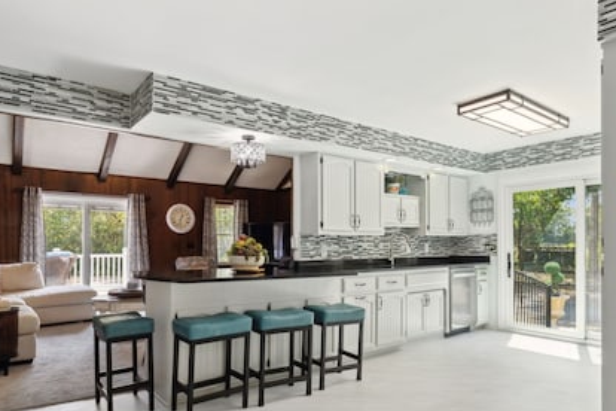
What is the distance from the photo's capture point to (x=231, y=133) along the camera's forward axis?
3.99 m

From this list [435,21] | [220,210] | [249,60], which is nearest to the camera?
[435,21]

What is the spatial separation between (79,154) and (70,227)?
4.49 ft

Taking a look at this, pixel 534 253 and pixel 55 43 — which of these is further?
pixel 534 253

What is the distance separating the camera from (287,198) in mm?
9329

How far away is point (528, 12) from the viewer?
2.48m

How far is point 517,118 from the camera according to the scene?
13.5 feet

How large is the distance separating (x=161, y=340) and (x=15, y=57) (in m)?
2.24

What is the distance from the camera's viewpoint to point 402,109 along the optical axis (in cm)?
420

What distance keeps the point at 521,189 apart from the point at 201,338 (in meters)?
4.80

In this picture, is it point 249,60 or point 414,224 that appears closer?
point 249,60

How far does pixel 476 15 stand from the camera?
99.1 inches

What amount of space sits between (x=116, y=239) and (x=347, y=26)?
22.0 ft

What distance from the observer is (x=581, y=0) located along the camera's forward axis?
236 centimetres

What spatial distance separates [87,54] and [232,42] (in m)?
1.06

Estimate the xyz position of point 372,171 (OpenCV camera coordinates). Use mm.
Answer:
(771, -381, 5240)

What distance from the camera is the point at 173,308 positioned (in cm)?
304

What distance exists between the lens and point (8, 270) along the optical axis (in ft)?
20.3

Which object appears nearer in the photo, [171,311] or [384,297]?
[171,311]

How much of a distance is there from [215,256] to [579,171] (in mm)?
6186

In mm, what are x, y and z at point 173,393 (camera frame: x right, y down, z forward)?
(-936, 1311, 2909)

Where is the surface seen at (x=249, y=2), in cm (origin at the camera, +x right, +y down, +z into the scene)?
(-31, -106, 240)

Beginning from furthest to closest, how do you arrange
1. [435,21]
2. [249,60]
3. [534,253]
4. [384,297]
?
[534,253], [384,297], [249,60], [435,21]
